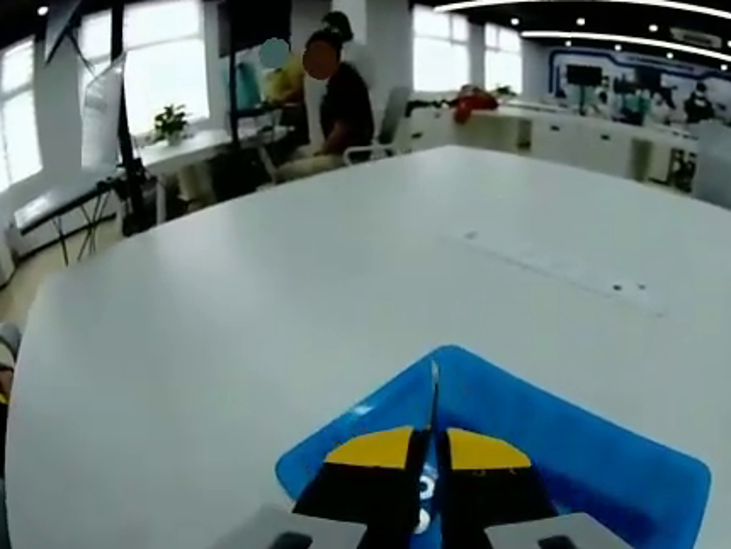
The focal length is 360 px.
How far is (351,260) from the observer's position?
42.1 centimetres

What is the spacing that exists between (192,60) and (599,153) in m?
4.477

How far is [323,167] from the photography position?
75.07 inches

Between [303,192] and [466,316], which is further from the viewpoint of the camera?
[303,192]

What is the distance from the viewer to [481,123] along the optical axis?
2.814 metres

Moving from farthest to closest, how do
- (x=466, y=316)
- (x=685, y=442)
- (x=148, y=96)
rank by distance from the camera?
(x=148, y=96), (x=466, y=316), (x=685, y=442)

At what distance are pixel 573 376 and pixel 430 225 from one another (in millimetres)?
317

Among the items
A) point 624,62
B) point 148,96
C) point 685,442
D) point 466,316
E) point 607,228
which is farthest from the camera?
point 624,62

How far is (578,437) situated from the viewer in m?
0.143

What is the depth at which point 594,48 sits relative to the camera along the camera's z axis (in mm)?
4079

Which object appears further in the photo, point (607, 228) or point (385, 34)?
point (385, 34)

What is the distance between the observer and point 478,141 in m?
2.912

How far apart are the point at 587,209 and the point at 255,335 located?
0.537 m

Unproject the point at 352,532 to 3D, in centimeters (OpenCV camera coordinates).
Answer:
(-0.5, 4.7, 5.4)

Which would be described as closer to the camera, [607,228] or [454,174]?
[607,228]

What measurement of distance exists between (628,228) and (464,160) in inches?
20.07

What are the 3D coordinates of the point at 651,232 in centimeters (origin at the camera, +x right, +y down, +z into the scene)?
(43.8, -6.1, 42.3)

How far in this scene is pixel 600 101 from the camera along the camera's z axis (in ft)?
12.963

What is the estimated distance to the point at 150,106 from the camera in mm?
3407

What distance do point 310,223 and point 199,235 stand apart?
19.1 cm

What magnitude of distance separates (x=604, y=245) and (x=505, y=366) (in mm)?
280

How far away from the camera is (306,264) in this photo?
1.392 ft

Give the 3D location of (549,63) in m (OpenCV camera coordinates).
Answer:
(2.926, -3.510, 4.610)
